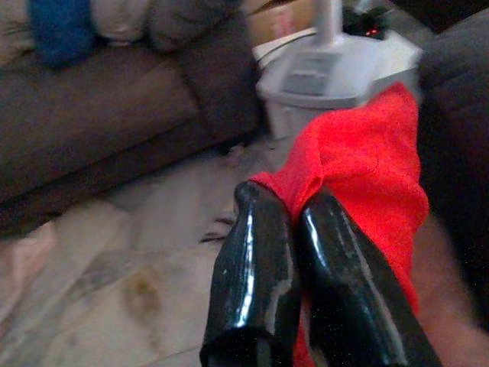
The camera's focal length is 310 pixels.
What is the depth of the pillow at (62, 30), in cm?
78.0
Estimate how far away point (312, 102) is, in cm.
63.8
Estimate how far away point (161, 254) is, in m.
0.915
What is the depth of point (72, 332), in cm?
83.8
